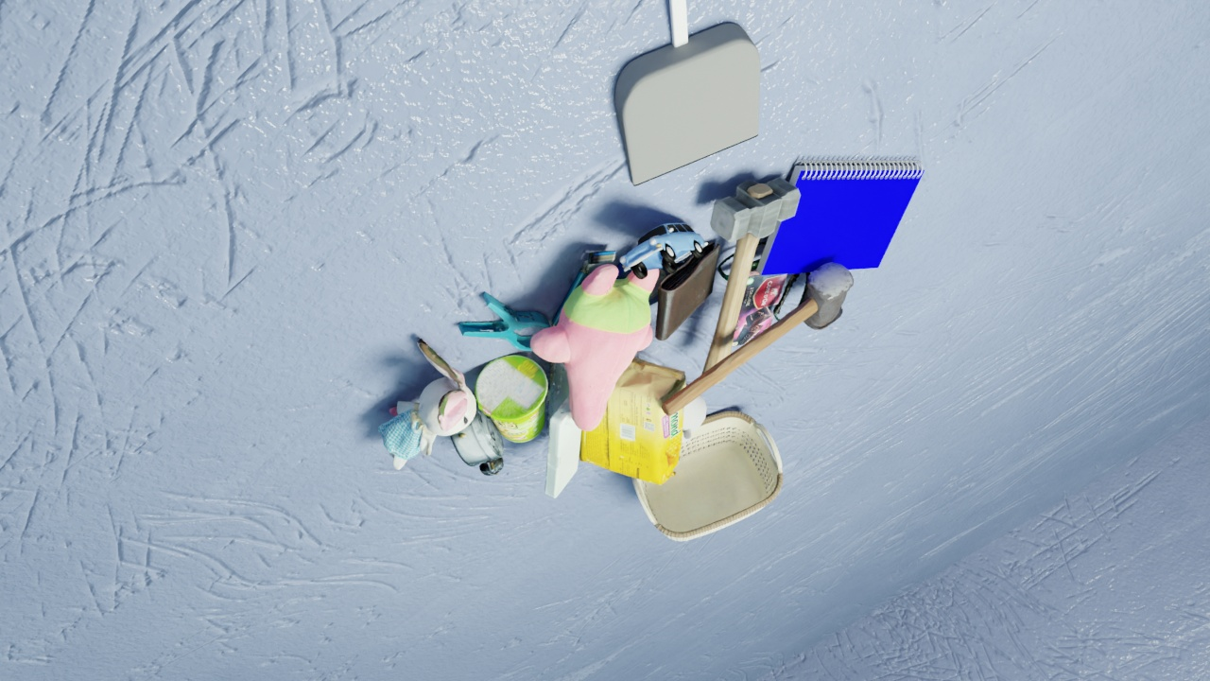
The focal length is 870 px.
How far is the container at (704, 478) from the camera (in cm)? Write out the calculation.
Edges: (657, 530), (768, 432)
Actual size ≈ 25.5 cm
Size in pixels = √((768 − 657)² + (530 − 432)²) = 148 px
Depth = focal length × actual size / size in pixels = 870 × 25.5 / 148 = 149.9 cm
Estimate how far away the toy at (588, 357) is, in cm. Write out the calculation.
Edges: (658, 270), (570, 409)
Actual size ≈ 21.2 cm
Size in pixels = √((658 − 570)² + (409 − 270)²) = 165 px
Depth = focal length × actual size / size in pixels = 870 × 21.2 / 165 = 111.8 cm
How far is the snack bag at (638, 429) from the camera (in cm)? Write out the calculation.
Edges: (653, 363), (621, 475)
Actual size ≈ 17.0 cm
Size in pixels = √((653 − 621)² + (475 − 363)²) = 116 px
Depth = focal length × actual size / size in pixels = 870 × 17.0 / 116 = 127.5 cm
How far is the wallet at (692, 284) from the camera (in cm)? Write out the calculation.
Edges: (716, 240), (656, 338)
Actual size ≈ 15.4 cm
Size in pixels = √((716 − 656)² + (338 − 240)²) = 115 px
Depth = focal length × actual size / size in pixels = 870 × 15.4 / 115 = 116.5 cm
